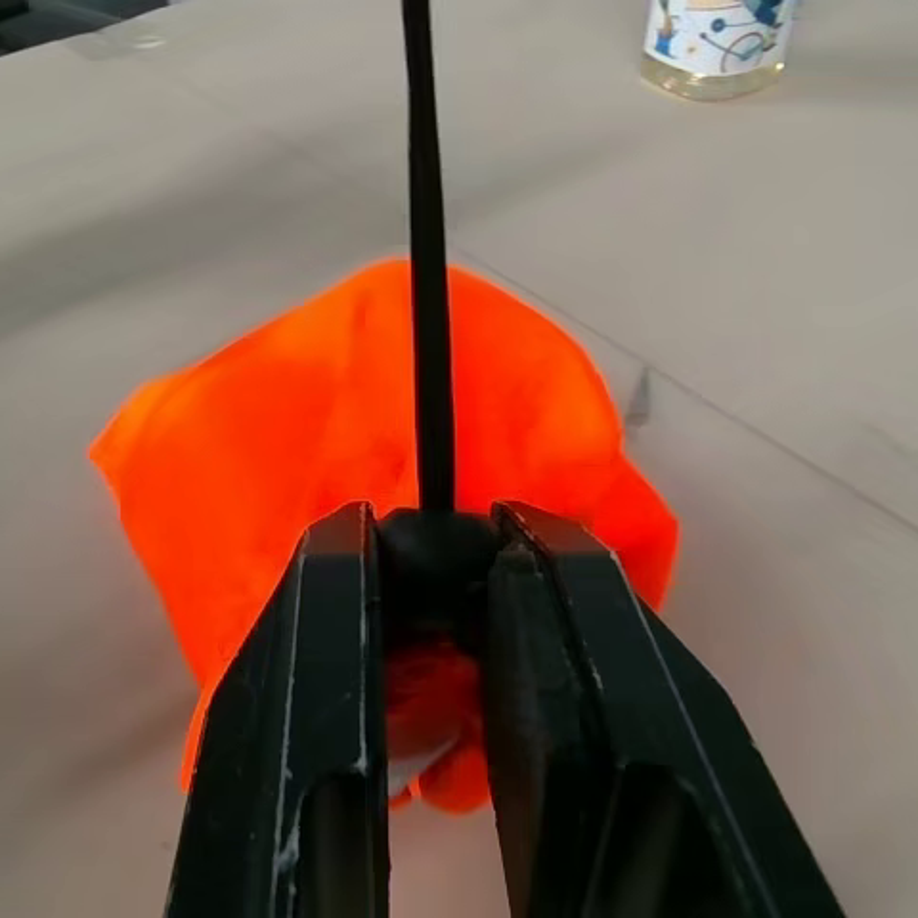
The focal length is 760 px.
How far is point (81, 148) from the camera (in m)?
0.387
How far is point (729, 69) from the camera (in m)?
0.358
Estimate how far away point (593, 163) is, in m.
0.339
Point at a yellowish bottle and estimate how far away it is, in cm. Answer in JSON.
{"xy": [712, 48], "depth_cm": 34.9}
